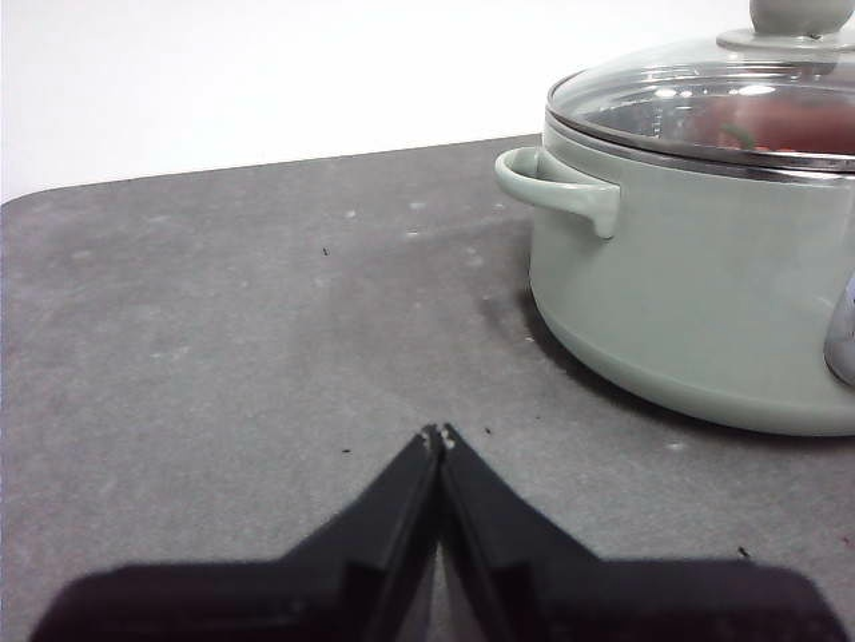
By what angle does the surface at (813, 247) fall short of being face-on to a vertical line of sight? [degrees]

87°

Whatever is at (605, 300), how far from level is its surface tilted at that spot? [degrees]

90°

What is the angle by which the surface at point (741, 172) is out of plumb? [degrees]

20°

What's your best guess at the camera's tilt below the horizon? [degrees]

31°

